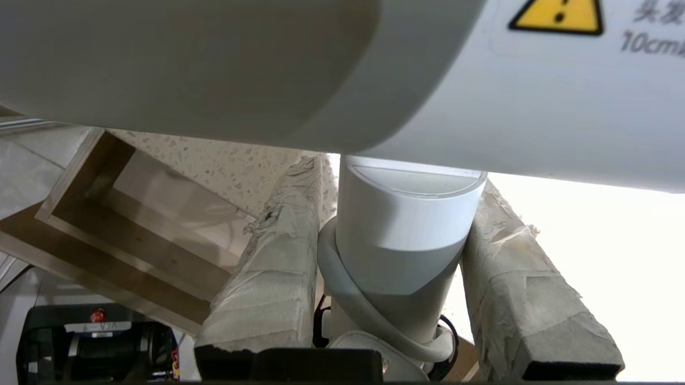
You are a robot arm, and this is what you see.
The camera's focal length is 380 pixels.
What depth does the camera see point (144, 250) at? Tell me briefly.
In this image, the depth of point (144, 250) is roughly 74 centimetres.
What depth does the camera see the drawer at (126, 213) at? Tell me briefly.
In this image, the depth of the drawer at (126, 213) is roughly 76 centimetres.
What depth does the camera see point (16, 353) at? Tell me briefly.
In this image, the depth of point (16, 353) is roughly 80 centimetres.
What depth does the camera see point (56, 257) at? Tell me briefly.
In this image, the depth of point (56, 257) is roughly 61 centimetres.
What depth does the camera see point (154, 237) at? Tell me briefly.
In this image, the depth of point (154, 237) is roughly 78 centimetres.
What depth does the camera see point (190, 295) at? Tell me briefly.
In this image, the depth of point (190, 295) is roughly 71 centimetres.
